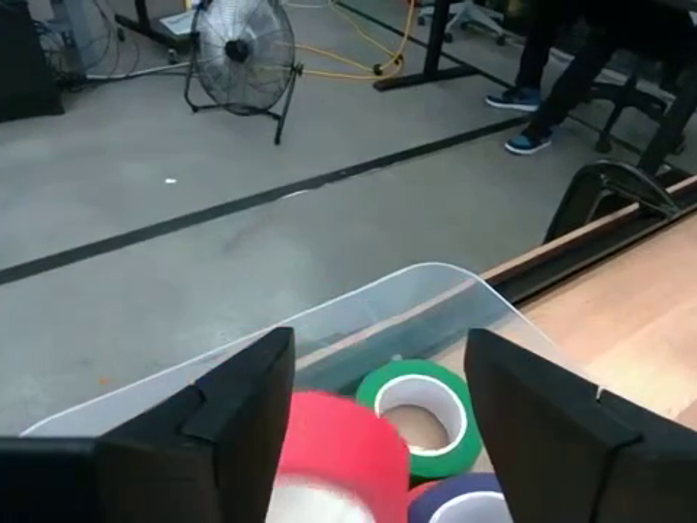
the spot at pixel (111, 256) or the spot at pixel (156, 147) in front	The spot at pixel (111, 256)
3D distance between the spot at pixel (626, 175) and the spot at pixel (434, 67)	9ft
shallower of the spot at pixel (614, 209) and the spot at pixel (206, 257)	The spot at pixel (614, 209)
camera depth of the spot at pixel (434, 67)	9ft
